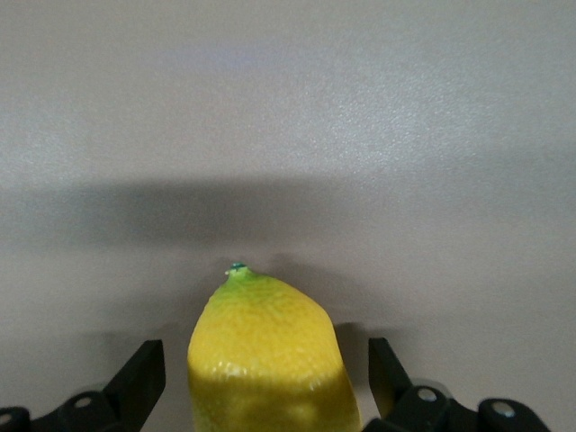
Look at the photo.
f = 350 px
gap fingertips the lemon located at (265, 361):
0.057 meters.
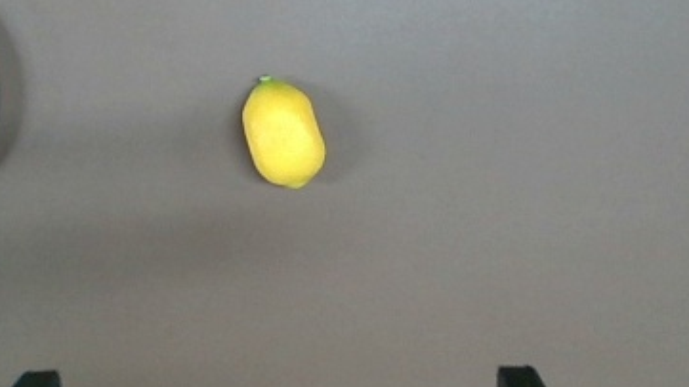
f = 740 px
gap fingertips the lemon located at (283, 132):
0.410 meters.
